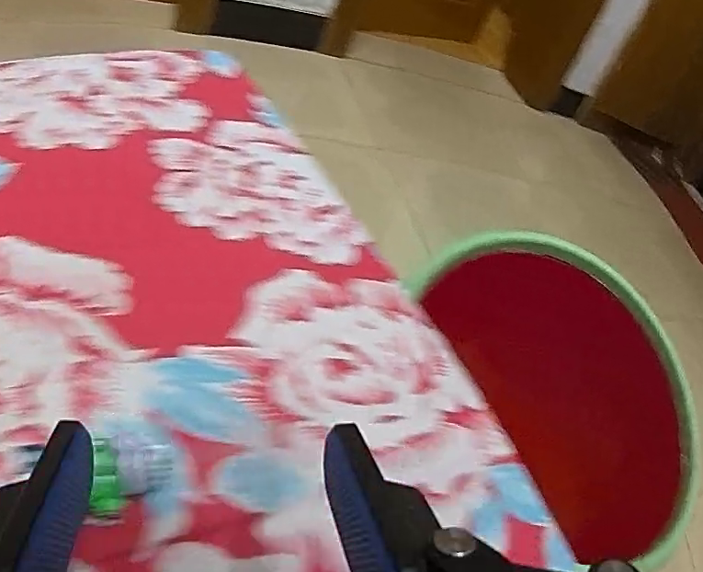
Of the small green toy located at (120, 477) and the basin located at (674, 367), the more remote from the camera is the basin.
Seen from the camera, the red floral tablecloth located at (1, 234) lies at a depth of 210mm.
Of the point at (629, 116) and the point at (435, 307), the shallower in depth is the point at (435, 307).
